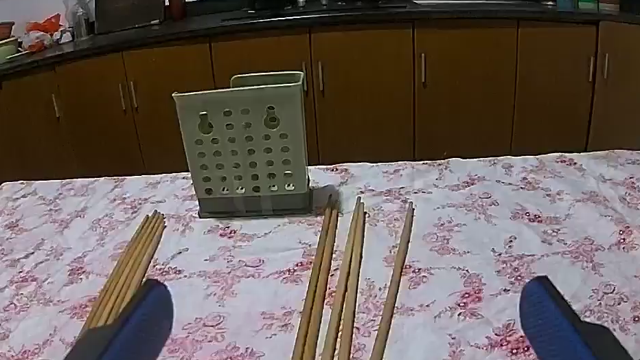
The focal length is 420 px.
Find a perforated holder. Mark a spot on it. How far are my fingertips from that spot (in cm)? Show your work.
Where the fingertips would meet: pixel (351, 282), depth ≈ 12.9 cm
Perforated holder: pixel (241, 132), depth ≈ 42.1 cm
Ahead = object depth - fingertip depth = 42.1 - 12.9 = 29.2 cm
Right of the fingertips ≈ -10.9 cm
Down from the fingertips ≈ -7.1 cm
Straight-line distance = √(ahead² + right² + down²) = √(29.2² + (-10.9)² + (-7.1)²) = 32.0 cm
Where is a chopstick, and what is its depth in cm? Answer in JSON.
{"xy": [409, 216], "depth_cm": 44.3}
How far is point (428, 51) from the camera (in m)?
1.52
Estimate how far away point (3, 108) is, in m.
1.53
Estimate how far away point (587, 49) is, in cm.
151.1
